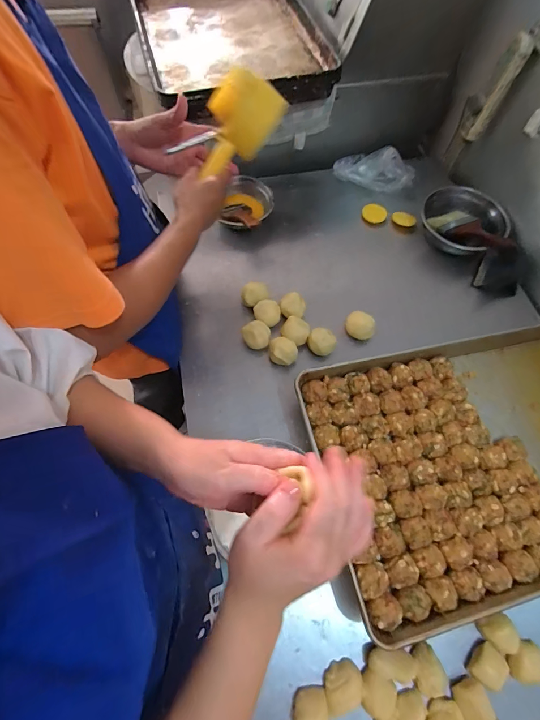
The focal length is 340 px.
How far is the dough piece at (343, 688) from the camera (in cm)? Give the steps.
Opposite edges: (343, 658), (343, 716)
True size ≈ 7.9 cm
Apparent size = 716 − 658 = 58 px
Depth = focal length × true size ÷ apparent size = 340 × 7.9 ÷ 58 = 46.3 cm
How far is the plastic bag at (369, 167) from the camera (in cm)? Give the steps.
Opposite edges: (338, 179), (404, 162)
True size ≈ 17.9 cm
Apparent size = √((404 − 338)² + (179 − 162)²) = 68 px
Depth = focal length × true size ÷ apparent size = 340 × 17.9 ÷ 68 = 89.5 cm
